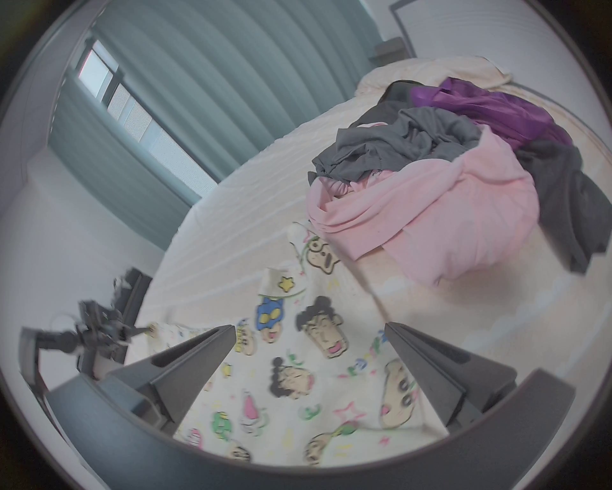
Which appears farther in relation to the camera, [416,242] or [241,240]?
[241,240]

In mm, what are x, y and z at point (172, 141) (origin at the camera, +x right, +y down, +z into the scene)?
(-1241, -966, 1114)

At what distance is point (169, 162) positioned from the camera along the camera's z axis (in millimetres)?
1244

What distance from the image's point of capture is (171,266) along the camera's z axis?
0.644 meters

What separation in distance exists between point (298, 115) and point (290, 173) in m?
1.015

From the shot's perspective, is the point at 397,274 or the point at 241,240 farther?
the point at 241,240

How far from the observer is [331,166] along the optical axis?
28.8cm

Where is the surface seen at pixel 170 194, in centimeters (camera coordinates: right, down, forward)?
(-143.9, -53.0, 140.5)

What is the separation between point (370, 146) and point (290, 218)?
19.0cm

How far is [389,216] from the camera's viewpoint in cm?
15.3

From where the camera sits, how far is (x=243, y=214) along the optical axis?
1.505 ft

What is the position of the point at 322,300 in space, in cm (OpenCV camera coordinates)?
(1.6, 5.3, 15.1)

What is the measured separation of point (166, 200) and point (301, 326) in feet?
6.832

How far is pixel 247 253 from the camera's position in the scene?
32.7cm

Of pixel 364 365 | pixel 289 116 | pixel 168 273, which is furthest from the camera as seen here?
pixel 289 116

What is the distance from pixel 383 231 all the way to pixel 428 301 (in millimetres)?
82

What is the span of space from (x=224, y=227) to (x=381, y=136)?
1.565 feet

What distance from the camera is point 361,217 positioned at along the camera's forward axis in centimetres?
17.7

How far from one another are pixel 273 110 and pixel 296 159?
94.1cm

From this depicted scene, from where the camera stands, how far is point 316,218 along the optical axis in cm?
21.7

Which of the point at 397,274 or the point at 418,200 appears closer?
the point at 418,200

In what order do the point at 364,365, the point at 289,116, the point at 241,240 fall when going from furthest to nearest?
the point at 289,116, the point at 241,240, the point at 364,365

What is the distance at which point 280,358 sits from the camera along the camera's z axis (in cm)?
16.1
